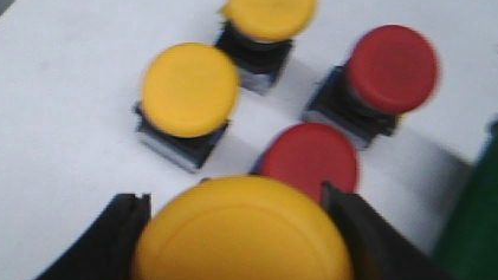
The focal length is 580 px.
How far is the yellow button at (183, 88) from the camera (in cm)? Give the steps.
Real span ≈ 3.6 cm
Edges: (144, 82), (236, 98)
Span in pixels = √((236 - 144)² + (98 - 82)²) = 93 px
Distance from the camera = focal length × real span / span in pixels = 580 × 3.6 / 93 = 22.5 cm
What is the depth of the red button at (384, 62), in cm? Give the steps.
Real span ≈ 3.5 cm
Edges: (358, 45), (431, 93)
Span in pixels = √((431 - 358)² + (93 - 45)²) = 87 px
Distance from the camera = focal length × real span / span in pixels = 580 × 3.5 / 87 = 23.3 cm
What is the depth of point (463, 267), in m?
0.219
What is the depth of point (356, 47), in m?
0.235
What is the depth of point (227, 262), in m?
0.098
